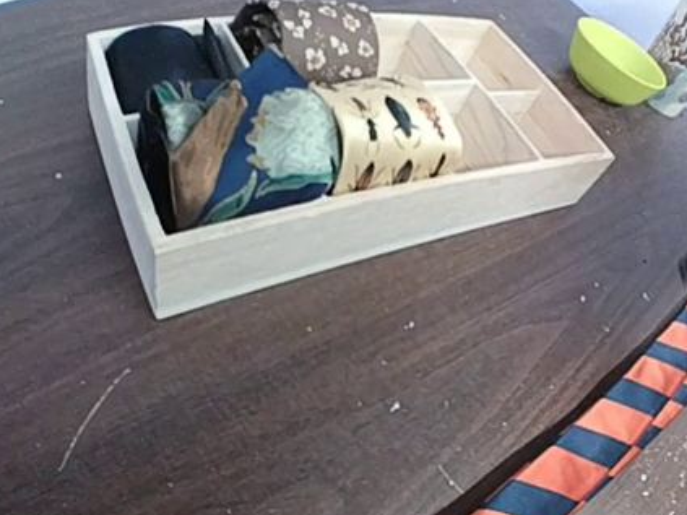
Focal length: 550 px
Q: The point at (x=349, y=169) or the point at (x=324, y=75), farther from camera?
A: the point at (x=324, y=75)
Q: From the camera, how far is the point at (x=553, y=320)? A rough figure will do.
A: 31 centimeters
Q: Work out how far the point at (x=447, y=216) is from the camera's viewpoint. A rough figure will do.
A: 31 centimeters
Q: Which object, the point at (x=72, y=17) or the point at (x=348, y=345), has more distance to the camera?
A: the point at (x=72, y=17)
Q: Looking at this photo, what's the depth of the point at (x=272, y=236)? A rough figure will do.
A: 24 centimeters
